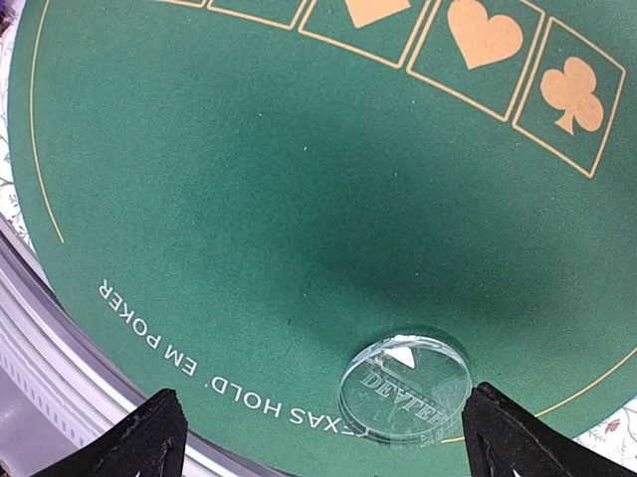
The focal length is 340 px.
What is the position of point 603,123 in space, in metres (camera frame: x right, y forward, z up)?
(0.117, 0.101, 0.047)

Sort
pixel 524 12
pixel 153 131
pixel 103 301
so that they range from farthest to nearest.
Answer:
pixel 103 301 > pixel 153 131 > pixel 524 12

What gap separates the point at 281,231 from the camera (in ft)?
0.44

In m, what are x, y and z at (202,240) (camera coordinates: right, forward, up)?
(-0.051, 0.142, -0.002)

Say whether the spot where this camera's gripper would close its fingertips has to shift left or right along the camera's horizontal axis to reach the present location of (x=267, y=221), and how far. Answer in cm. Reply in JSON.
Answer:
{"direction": "left", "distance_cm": 2.3}

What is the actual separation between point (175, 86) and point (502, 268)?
6.19 inches

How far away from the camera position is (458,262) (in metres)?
0.12

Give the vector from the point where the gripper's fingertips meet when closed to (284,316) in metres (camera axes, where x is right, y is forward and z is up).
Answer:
(-0.017, 0.049, 0.018)

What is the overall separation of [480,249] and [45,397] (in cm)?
34.1

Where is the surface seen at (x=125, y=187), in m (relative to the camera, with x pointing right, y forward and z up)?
(-0.094, 0.144, 0.024)

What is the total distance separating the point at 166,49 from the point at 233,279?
0.360 feet

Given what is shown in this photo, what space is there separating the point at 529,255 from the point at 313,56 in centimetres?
11.6

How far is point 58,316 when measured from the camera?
181 mm

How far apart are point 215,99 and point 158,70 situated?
0.117 feet

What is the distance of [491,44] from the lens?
0.10m

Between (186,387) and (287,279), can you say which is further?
(186,387)

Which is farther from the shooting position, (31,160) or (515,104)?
(31,160)

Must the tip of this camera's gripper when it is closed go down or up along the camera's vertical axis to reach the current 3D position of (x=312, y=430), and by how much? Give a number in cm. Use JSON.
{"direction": "down", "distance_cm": 4.7}

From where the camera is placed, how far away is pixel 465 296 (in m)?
0.13

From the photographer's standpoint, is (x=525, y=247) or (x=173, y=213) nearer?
(x=525, y=247)

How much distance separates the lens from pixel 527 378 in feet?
0.42

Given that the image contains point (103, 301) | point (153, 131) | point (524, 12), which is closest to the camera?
point (524, 12)

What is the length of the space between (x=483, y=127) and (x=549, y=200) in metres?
0.04

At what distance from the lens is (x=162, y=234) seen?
0.14 meters

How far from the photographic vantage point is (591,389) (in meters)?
0.12

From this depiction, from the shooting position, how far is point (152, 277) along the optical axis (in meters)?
0.15

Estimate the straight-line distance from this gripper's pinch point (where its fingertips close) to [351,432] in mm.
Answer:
74
